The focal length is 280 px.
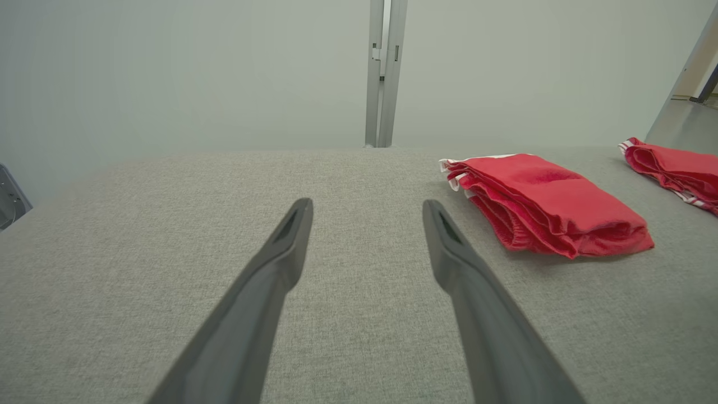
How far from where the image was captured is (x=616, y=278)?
9.31 inches

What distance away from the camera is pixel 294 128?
2.459 ft

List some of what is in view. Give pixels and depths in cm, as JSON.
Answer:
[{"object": "garment", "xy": [549, 204], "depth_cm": 23.7}]

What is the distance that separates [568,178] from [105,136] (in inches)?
38.96

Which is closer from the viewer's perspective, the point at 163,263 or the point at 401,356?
the point at 401,356

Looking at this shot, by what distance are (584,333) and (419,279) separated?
127 millimetres

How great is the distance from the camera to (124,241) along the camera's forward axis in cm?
25.7

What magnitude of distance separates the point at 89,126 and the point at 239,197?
678 millimetres

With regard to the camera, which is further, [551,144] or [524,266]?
[551,144]

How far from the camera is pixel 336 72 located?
68.9 cm

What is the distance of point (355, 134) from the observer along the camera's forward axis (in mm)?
786

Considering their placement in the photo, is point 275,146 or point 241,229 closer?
point 241,229

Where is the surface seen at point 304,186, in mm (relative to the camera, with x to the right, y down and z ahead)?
(-69, -8, 342)

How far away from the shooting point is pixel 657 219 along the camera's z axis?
31.5 centimetres

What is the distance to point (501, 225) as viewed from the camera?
10.47 inches

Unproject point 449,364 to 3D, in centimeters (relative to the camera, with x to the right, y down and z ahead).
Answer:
(6.0, 11.5, 17.9)

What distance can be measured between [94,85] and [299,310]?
2.628ft

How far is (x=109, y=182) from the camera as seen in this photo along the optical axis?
355 millimetres
